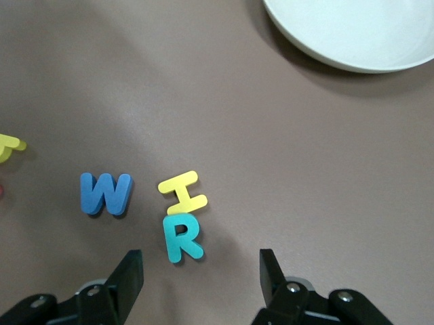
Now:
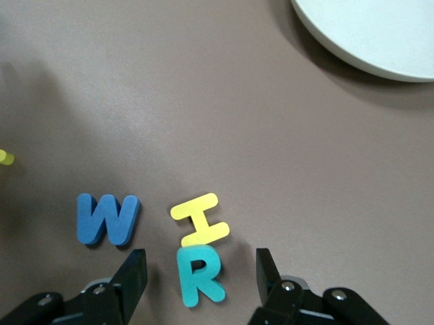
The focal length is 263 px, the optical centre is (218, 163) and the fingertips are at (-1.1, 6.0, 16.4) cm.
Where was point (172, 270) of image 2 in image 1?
[159, 233]
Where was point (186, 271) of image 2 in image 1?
[171, 233]
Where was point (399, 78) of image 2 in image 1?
[358, 71]
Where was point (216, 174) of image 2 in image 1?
[197, 155]
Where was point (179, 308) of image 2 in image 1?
[165, 263]
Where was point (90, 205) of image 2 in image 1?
[91, 182]
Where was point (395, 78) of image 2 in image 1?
[354, 70]
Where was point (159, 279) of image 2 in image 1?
[149, 241]
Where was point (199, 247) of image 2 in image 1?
[181, 215]
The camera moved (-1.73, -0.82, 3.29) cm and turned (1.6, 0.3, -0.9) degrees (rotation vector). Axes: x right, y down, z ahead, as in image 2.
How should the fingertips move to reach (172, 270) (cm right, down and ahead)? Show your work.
Match in image 1: (159, 233)
Lens distortion: small
Corrected for the turn = (159, 233) rotated by (-1.6, -0.3, 0.9) degrees = (156, 240)
Shift in y = 240 - 270 = -30 px
Pixels from centre = 240 - 163 = 77 px
Depth = (focal length × move down - pixels from centre × move ahead) / shift = (263 × (-0.82) - 77 × 3.29) / (-30) = (-215.66 - 253.33) / (-30) = -468.99 / (-30) = 15.6 cm
Right of the camera = (x - centre x) × depth / focal length = (172 - 218) × 15.6 / 263 = -2.7 cm
Down from the camera = (y - centre y) × depth / focal length = (270 - 163) × 15.6 / 263 = 6.3 cm
Offset = (right, down, depth) - fingertips = (-2.7, 6.3, 15.6) - (-1.1, 6.0, 16.4) = (-1.6, 0.3, -0.8) cm
Between the fingers? yes
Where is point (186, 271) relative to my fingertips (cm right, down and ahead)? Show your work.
Match in image 1: (171, 233)
Lens distortion: small
Corrected for the turn = (171, 233) rotated by (-1.6, -0.3, 0.9) degrees = (168, 240)
Shift in y = 240 - 271 = -31 px
Pixels from centre = 240 - 163 = 77 px
Depth = (focal length × move down - pixels from centre × move ahead) / shift = (263 × (-0.82) - 77 × 3.29) / (-31) = (-215.66 - 253.33) / (-31) = -468.99 / (-31) = 15.1 cm
Right of the camera = (x - centre x) × depth / focal length = (186 - 218) × 15.1 / 263 = -1.8 cm
Down from the camera = (y - centre y) × depth / focal length = (271 - 163) × 15.1 / 263 = 6.2 cm
Offset = (right, down, depth) - fingertips = (-1.8, 6.2, 15.1) - (-1.1, 6.0, 16.4) = (-0.7, 0.2, -1.3) cm
Between the fingers? yes
